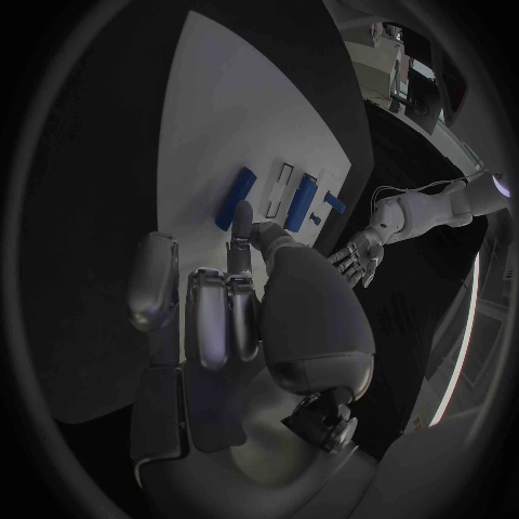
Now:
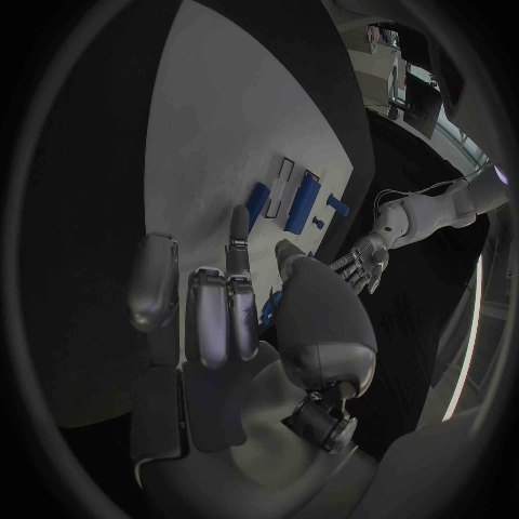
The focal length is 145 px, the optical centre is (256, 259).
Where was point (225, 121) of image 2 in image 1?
[230, 130]
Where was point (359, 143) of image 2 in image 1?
[357, 142]
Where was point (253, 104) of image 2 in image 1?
[256, 113]
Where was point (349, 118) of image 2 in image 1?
[348, 119]
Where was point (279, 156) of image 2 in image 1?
[279, 162]
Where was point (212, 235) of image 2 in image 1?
[217, 232]
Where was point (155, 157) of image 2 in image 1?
[167, 165]
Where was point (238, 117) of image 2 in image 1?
[242, 126]
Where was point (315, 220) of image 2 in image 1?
[312, 216]
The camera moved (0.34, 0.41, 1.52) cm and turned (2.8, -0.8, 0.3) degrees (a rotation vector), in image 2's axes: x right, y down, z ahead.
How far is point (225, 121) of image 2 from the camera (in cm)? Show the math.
Match in image 1: (230, 130)
Lens distortion: too large to triangulate
Depth by eye ≈ 9.0 cm
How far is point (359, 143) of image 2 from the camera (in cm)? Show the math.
Match in image 1: (357, 142)
Lens distortion: too large to triangulate
Depth by eye ≈ 25.4 cm
